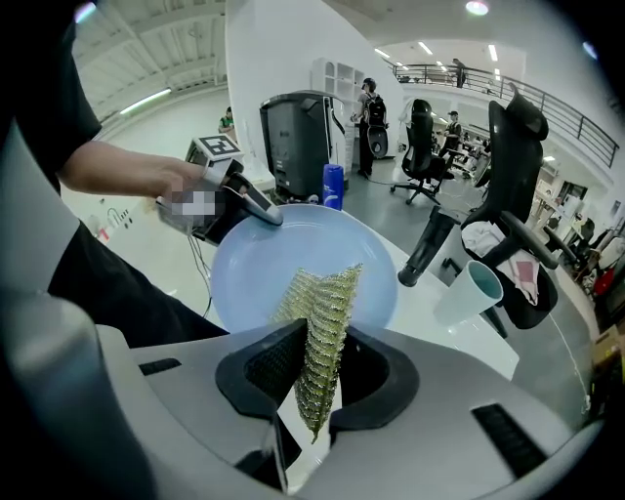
the plate at (303,259) distance to camera:
24.5 cm
camera depth of the spot at (356,136):
210.2 cm
the spot at (454,284) camera depth:
19.8 cm
the spot at (431,324) or the spot at (293,121) nearer camera:
the spot at (431,324)
depth of the spot at (283,265):
23.0 cm
